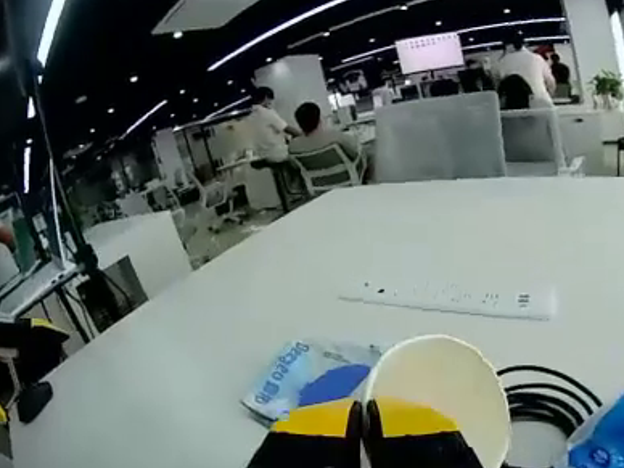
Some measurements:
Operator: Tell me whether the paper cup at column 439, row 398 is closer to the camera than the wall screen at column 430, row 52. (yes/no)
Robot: yes
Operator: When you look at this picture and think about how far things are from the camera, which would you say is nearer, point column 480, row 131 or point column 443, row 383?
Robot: point column 443, row 383
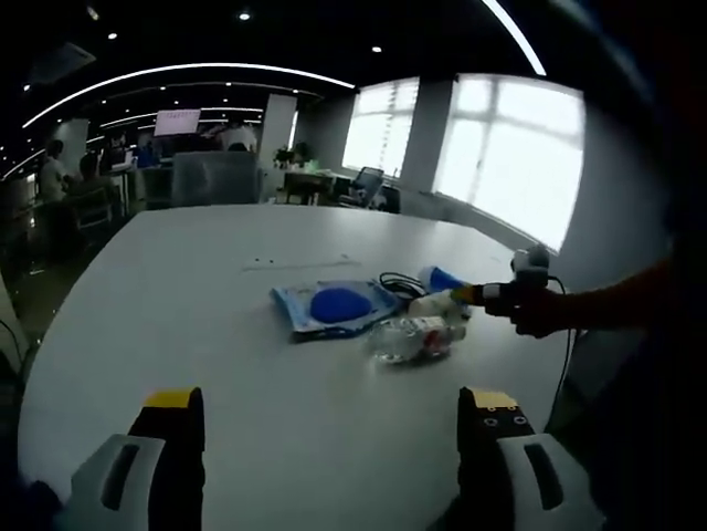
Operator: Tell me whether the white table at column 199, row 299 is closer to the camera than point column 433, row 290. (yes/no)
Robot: yes
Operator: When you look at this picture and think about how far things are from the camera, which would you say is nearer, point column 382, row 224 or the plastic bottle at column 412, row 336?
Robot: plastic bottle at column 412, row 336
